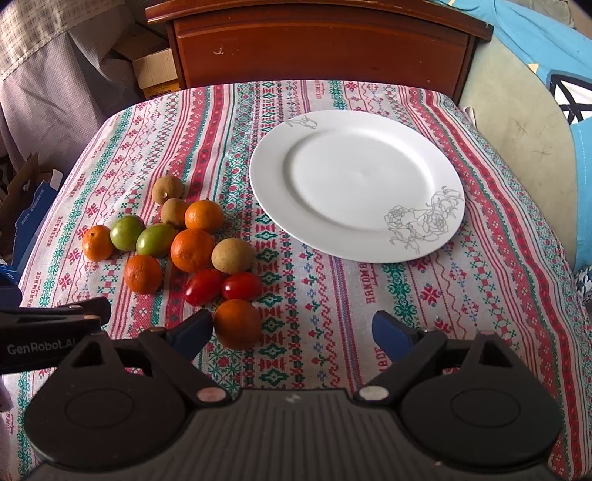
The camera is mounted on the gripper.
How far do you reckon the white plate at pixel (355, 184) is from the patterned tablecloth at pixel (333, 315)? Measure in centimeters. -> around 12.6 cm
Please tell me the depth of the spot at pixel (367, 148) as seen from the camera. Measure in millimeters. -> around 274 mm
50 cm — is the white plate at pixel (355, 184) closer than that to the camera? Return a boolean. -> true
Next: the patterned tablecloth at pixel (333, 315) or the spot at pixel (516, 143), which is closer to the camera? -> the patterned tablecloth at pixel (333, 315)
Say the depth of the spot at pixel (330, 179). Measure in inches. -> around 9.8 in
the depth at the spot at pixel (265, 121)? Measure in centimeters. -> around 30.3 cm
